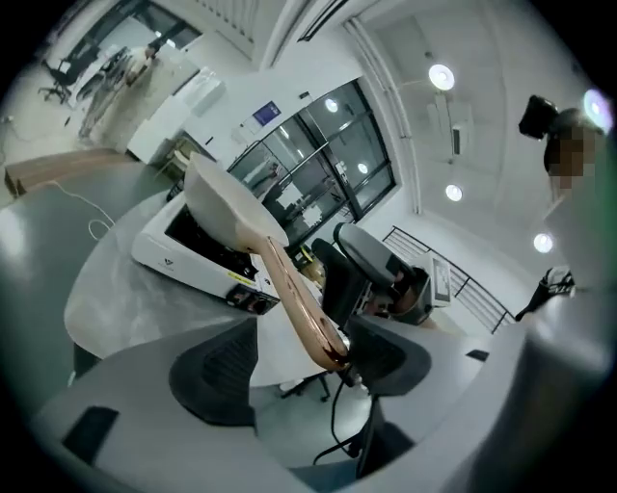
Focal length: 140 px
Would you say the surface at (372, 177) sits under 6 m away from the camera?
yes
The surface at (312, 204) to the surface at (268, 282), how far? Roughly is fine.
3.3 m
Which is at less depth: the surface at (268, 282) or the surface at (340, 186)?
the surface at (268, 282)
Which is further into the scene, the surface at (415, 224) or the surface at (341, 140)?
the surface at (415, 224)
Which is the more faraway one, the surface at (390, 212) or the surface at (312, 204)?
the surface at (390, 212)
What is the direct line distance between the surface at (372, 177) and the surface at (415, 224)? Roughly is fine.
2.2 m
